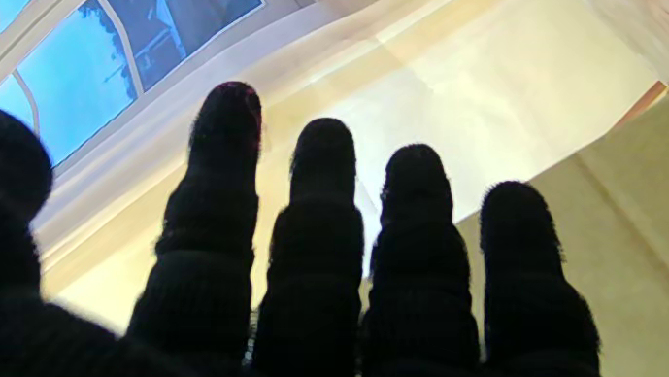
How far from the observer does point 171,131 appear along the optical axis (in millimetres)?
693

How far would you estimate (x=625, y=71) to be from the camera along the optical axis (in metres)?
0.552

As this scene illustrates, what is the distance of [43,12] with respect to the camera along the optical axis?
0.783m

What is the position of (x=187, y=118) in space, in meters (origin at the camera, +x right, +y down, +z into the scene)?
(-0.197, -0.095, 0.689)

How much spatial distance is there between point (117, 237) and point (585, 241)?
0.637 m

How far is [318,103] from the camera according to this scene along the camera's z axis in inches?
26.33

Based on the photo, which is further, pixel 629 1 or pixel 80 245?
pixel 80 245

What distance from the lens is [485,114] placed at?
61.1 centimetres

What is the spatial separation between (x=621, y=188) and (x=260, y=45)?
54.2cm

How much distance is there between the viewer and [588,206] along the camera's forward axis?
0.207 meters

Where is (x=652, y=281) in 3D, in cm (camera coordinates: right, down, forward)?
(10.5, 3.0, 19.5)

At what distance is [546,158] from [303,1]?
0.343m

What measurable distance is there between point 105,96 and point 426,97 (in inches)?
17.78

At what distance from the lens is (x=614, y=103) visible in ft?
1.820

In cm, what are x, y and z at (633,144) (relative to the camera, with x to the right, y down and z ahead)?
(10.7, -1.7, 20.3)

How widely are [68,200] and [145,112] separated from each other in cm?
17.2

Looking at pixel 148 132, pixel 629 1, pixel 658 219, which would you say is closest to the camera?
pixel 658 219

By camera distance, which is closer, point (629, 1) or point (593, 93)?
point (629, 1)

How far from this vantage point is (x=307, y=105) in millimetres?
671

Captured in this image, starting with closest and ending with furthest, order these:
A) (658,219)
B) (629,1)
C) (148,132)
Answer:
(658,219) → (629,1) → (148,132)

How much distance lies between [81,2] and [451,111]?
0.580m

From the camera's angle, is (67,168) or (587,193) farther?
(67,168)

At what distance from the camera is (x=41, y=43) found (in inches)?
30.55
